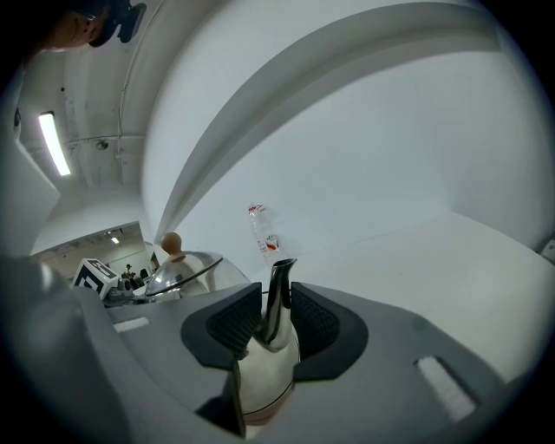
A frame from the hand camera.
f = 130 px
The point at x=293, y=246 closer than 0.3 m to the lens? no
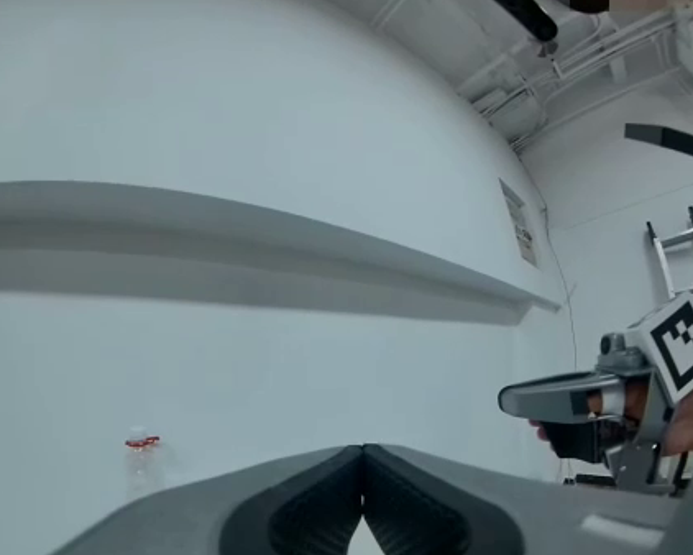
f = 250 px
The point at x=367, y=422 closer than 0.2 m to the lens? no
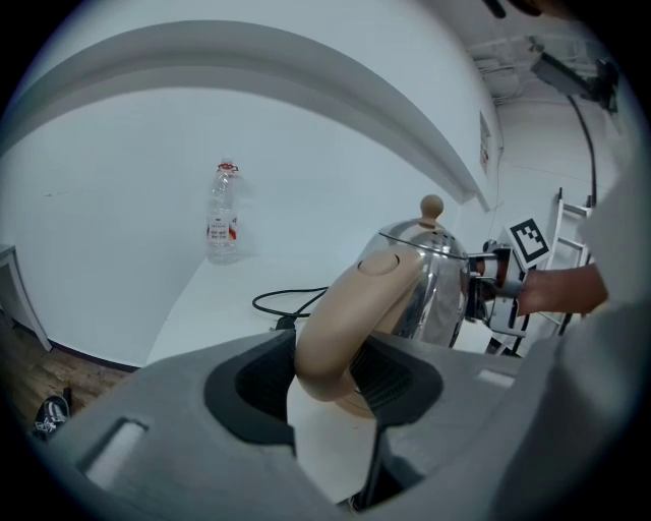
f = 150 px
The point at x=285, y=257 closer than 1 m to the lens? yes
